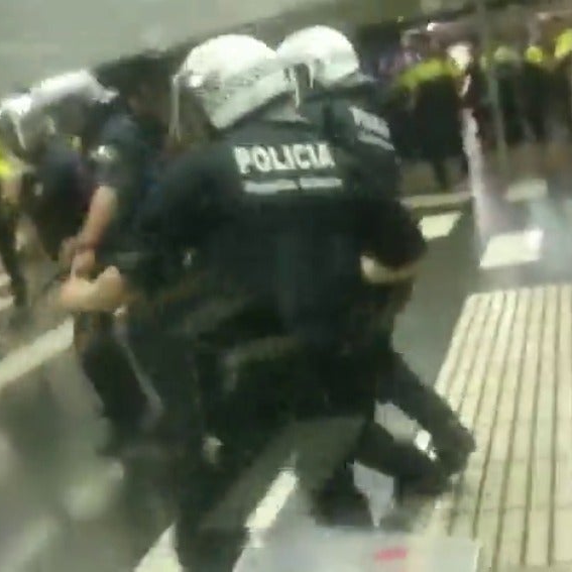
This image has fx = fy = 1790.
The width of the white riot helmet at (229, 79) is 0.23m.
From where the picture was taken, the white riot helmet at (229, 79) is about 4.95m away.
